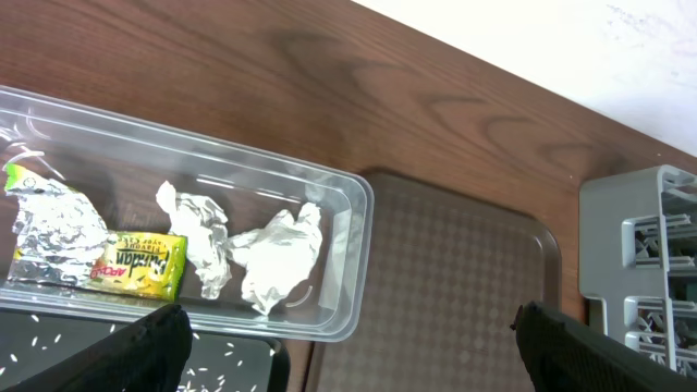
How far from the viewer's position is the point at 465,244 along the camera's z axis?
0.43 metres

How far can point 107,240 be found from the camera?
0.30 meters

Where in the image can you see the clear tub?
[351, 235]

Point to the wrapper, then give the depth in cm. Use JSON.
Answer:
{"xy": [135, 262], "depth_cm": 30.4}

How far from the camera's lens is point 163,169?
1.101 feet

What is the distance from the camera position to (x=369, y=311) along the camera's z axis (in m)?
0.37

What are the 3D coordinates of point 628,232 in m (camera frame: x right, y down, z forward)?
(0.350, 0.045, 0.440)

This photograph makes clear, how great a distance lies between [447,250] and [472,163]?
0.405ft

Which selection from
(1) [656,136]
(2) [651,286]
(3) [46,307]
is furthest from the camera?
(1) [656,136]

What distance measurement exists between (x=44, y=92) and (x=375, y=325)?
1.277 feet

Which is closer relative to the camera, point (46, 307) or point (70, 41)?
point (46, 307)

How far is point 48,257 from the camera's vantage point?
0.917 ft

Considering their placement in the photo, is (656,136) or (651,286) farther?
(656,136)

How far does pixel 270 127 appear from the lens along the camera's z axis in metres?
0.39

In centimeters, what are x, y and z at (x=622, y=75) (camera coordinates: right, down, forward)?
(37.7, -16.8, 48.6)

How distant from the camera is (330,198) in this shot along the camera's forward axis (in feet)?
1.13

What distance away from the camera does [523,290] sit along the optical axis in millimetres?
443

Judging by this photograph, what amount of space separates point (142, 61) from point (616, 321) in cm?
60.6

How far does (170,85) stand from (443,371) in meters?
0.42
